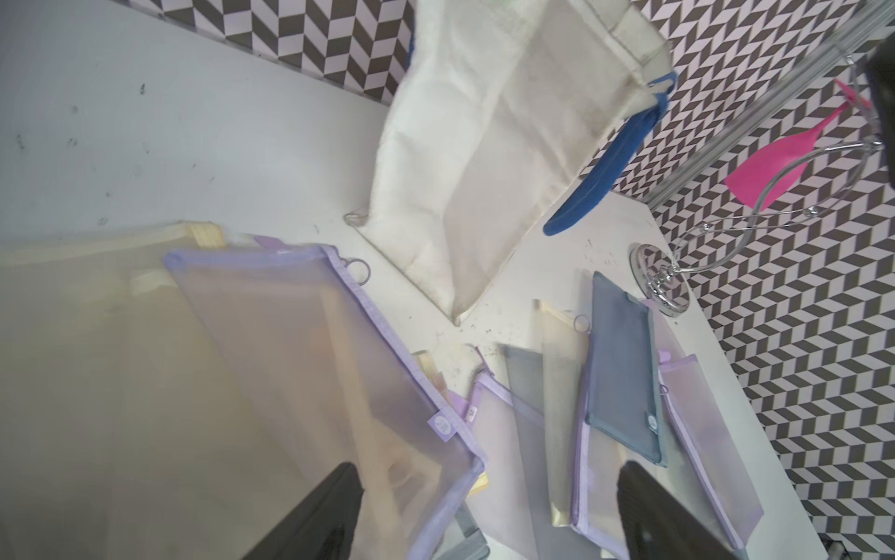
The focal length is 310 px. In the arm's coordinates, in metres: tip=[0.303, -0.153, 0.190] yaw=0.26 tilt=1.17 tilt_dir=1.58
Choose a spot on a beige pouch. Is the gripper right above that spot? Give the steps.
Beige pouch: at (96, 316)
Where the gripper would land: (344, 509)
Offset right in the image ≈ -0.173 m
Offset up in the image ≈ 0.092 m
Image right, in the arm's axes = (cos(yaw), sin(yaw)) = (cos(0.26), sin(0.26)) = (0.966, 0.257)
Image up, in the arm's axes = (-sin(yaw), cos(yaw)) = (-0.257, 0.966)
Move = offset right × image right + offset up × image up = -0.173 × (0.966, 0.257) + 0.092 × (-0.257, 0.966) = (-0.191, 0.044) m
New position = tip + move = (0.303, -0.153) + (-0.191, 0.044) = (0.112, -0.109) m
Length of the move = √((-0.191)² + 0.044²) = 0.196 m
Lined up (within 0.02 m)? 0.196 ≥ 0.02, so no
